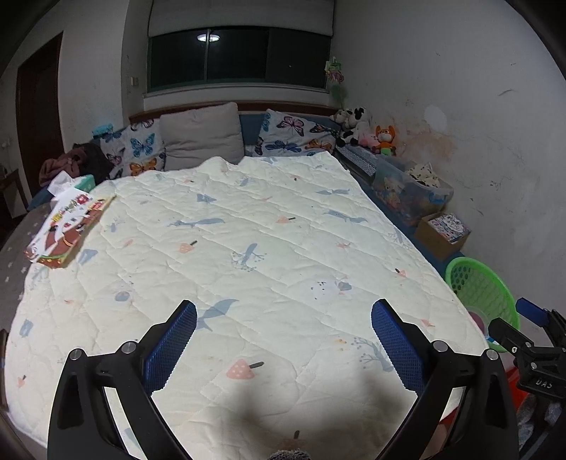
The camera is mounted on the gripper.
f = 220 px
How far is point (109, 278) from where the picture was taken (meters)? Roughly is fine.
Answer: 0.25m.
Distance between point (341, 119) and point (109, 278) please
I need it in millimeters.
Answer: That's roughly 1857mm.
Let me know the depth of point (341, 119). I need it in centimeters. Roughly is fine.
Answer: Roughly 157cm from the viewpoint.
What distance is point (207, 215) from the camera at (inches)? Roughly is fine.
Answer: 15in from the camera.
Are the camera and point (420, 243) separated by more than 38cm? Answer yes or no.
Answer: yes
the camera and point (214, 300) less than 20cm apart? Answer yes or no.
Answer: no
